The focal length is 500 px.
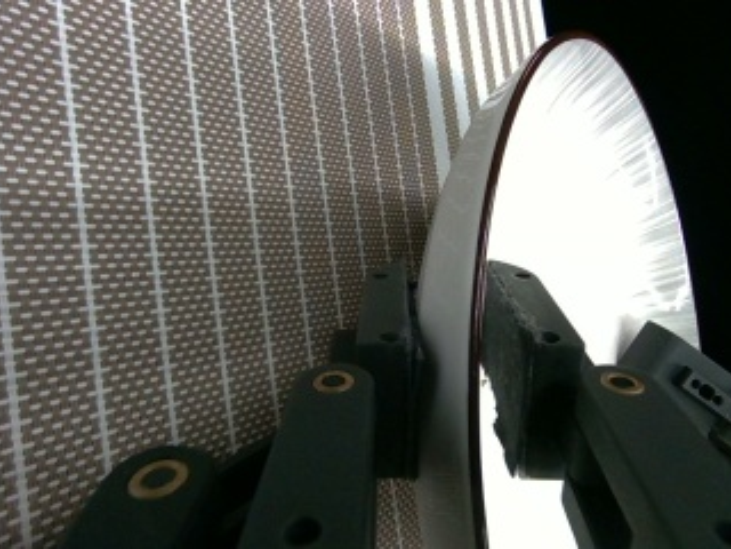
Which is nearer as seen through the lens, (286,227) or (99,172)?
(99,172)

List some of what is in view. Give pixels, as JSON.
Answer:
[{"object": "plate", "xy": [583, 207]}]

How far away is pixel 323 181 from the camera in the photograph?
0.472ft

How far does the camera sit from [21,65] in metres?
0.09

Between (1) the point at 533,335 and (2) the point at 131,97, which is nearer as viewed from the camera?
(1) the point at 533,335

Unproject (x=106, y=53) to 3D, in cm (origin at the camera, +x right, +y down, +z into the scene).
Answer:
(-5.1, -4.4, 10.3)

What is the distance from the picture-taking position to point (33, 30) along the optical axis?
9.4cm

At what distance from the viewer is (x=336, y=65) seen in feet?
0.50

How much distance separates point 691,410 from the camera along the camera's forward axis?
0.563 feet

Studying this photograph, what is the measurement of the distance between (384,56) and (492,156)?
10.7 cm

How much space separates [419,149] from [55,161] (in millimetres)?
119

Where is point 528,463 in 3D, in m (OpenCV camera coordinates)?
(0.026, 0.030, 0.078)

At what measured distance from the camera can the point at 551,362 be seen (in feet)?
0.24

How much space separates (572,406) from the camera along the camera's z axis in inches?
2.89

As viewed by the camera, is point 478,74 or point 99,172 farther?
point 478,74

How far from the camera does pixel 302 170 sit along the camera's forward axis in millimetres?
138

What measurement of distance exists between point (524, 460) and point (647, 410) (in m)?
0.02
